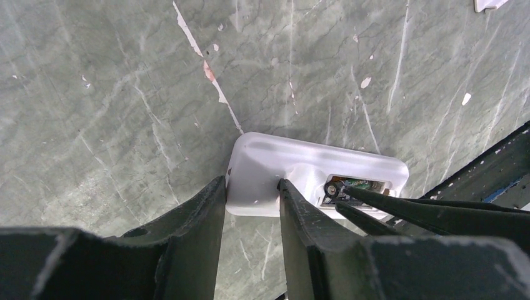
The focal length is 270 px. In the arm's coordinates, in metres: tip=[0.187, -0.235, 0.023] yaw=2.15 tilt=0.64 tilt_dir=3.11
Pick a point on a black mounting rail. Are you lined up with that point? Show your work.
Black mounting rail: pixel (494, 169)
Going straight down, the gripper lands at: (251, 181)
Error right in the picture ≈ 0.266 m
Error up in the picture ≈ -0.043 m, ignoring height (the point only appears above the landing spot because of the viewpoint)
Picture right, in the arm's axes = (cos(yaw), sin(yaw)) = (cos(2.15), sin(2.15)) = (-0.547, 0.837)
Picture up, in the arm's axes = (-sin(yaw), cos(yaw)) = (-0.837, -0.547)
Move = error right × picture right + error up × picture up = 0.266 × (-0.547, 0.837) + (-0.043) × (-0.837, -0.547) = (-0.110, 0.246) m
Target = tip + move = (0.187, -0.235) + (-0.110, 0.246) = (0.077, 0.011) m
Length of the move = √((-0.110)² + 0.246²) = 0.269 m
Lined up (within 0.02 m)? 0.269 ≥ 0.02, so no
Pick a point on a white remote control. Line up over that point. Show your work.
White remote control: pixel (294, 156)
Going straight down, the gripper lands at: (251, 181)
Error right in the picture ≈ 0.024 m
Error up in the picture ≈ 0.013 m
Picture right, in the arm's axes = (cos(yaw), sin(yaw)) = (cos(2.15), sin(2.15)) = (-0.547, 0.837)
Picture up, in the arm's axes = (-sin(yaw), cos(yaw)) = (-0.837, -0.547)
Move = error right × picture right + error up × picture up = 0.024 × (-0.547, 0.837) + 0.013 × (-0.837, -0.547) = (-0.024, 0.013) m
Target = tip + move = (0.187, -0.235) + (-0.024, 0.013) = (0.163, -0.222) m
Length of the move = √((-0.024)² + 0.013²) = 0.027 m
Lined up already (within 0.02 m)? 0.027 ≥ 0.02, so no
